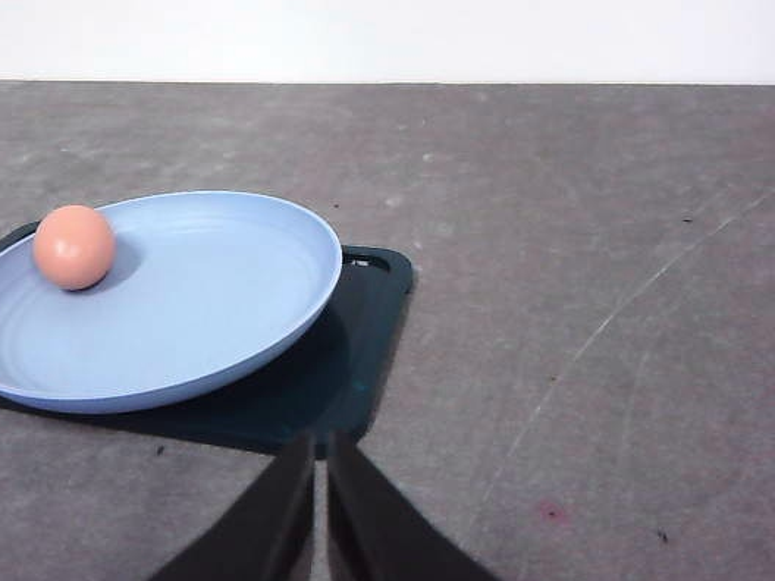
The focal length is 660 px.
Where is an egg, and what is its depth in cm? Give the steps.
Location: (72, 247)
Edges: (74, 206), (74, 291)
Size in pixels = 291 - 206 = 85 px
Real size ≈ 4.9 cm
Depth = focal length * real size / size in pixels = 660 * 4.9 / 85 = 38.0 cm
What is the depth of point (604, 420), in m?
0.283
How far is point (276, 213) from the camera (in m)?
0.401
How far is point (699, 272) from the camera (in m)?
0.371
